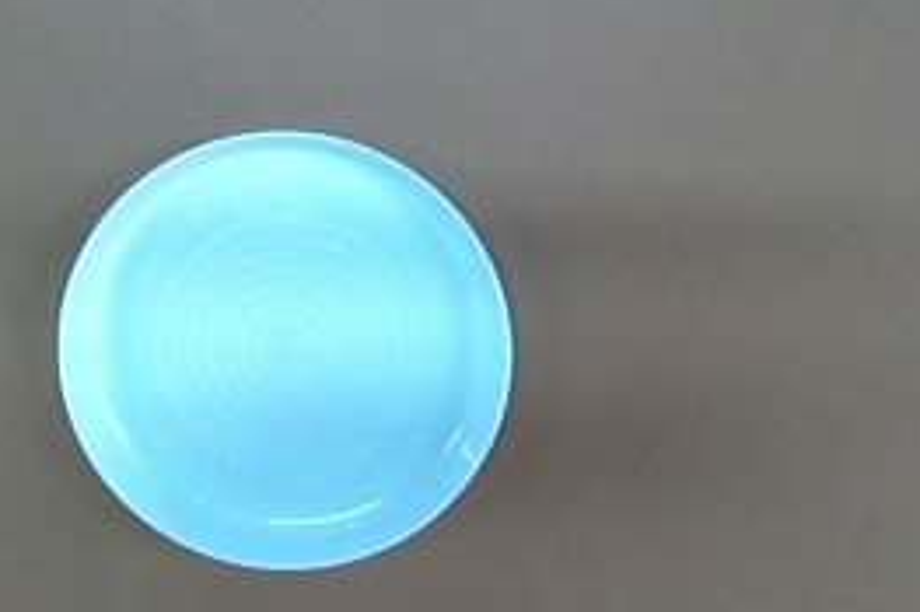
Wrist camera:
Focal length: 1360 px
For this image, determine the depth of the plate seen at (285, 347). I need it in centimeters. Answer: 56.3 cm
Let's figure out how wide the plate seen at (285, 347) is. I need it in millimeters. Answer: 183 mm
